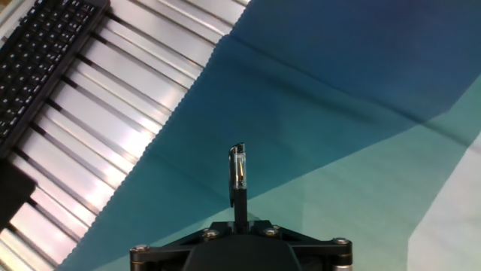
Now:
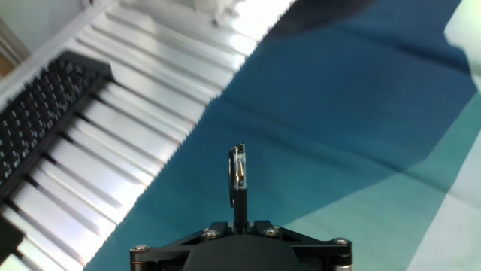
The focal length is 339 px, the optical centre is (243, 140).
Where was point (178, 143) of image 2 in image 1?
[186, 89]
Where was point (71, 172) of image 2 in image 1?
[76, 118]
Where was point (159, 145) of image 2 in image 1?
[166, 91]
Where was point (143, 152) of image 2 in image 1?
[149, 98]
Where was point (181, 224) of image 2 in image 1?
[191, 175]
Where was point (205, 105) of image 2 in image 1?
[214, 44]
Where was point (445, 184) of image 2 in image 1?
[467, 138]
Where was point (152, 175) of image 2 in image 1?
[160, 124]
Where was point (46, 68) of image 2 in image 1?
[39, 1]
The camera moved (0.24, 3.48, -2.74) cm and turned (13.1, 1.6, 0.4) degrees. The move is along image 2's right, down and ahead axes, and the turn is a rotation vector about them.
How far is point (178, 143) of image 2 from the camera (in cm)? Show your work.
In image 1: (186, 89)
Lens distortion: small
Without the rotation = (186, 89) rotated by (-13.1, -1.6, -0.4) degrees = (177, 167)
Disparity in y = 167 - 143 = 24 px
Pixels from centre = 167 - 140 = 27 px
Depth = (focal length * move down - pixels from centre * move ahead) / disparity = (339 * 3.48 - 27 * (-2.74)) / 24 = (1179.72 - (-73.98)) / 24 = 1253.7 / 24 = 52.2 cm
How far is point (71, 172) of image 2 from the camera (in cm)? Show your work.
In image 1: (76, 118)
Lens distortion: small
Without the rotation = (76, 118) rotated by (-13.1, -1.6, -0.4) degrees = (62, 198)
Disparity in y = 198 - 172 = 26 px
Pixels from centre = 198 - 140 = 58 px
Depth = (focal length * move down - pixels from centre * move ahead) / disparity = (339 * 3.48 - 58 * (-2.74)) / 26 = (1179.72 - (-158.92)) / 26 = 1338.64 / 26 = 51.5 cm
